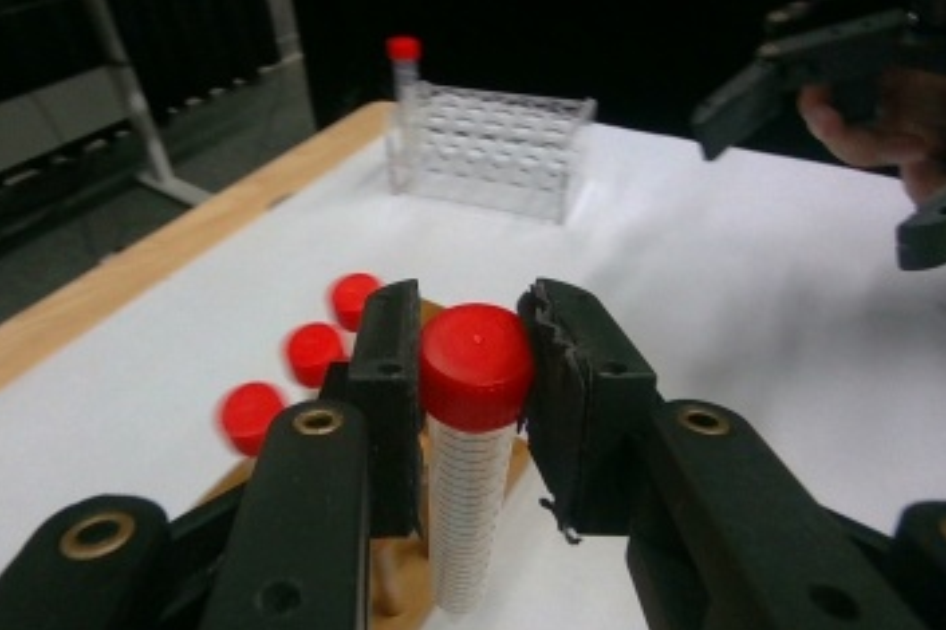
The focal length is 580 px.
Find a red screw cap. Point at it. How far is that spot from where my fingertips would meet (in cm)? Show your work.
Where the fingertips would meet: pixel (470, 350), depth ≈ 11.4 cm
Red screw cap: pixel (478, 368), depth ≈ 8.8 cm
Ahead = object depth - fingertip depth = 8.8 - 11.4 = -2.6 cm
Right of the fingertips ≈ -0.1 cm
Down from the fingertips ≈ 0.1 cm
Distance = √(ahead² + right² + down²) = √((-2.6)² + (-0.1)² + 0.1²) = 2.6 cm
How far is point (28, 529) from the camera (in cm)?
29.4
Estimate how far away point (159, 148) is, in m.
1.756
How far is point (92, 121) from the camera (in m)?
1.638
